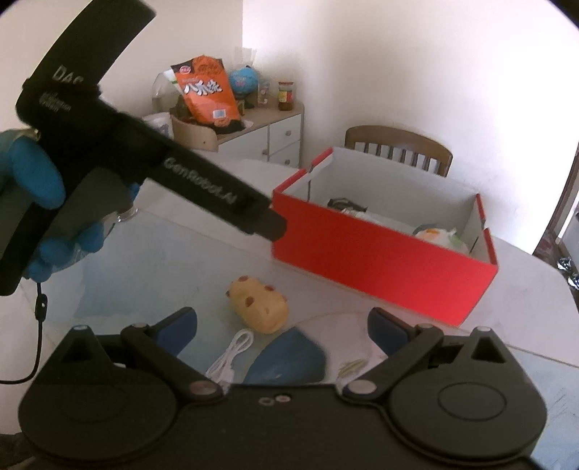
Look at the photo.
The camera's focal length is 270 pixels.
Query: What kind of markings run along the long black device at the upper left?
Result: Small white printed markings
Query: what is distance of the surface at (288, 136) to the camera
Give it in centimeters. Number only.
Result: 108.2
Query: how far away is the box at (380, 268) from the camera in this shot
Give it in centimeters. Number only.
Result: 29.6
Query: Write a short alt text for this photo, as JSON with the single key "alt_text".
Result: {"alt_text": "A black gripper over a table with an open red box, a rounded tan object and white cord-like items, with a black device at the upper left."}
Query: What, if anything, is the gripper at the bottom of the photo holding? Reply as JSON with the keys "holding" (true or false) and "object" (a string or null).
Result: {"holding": false, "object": null}
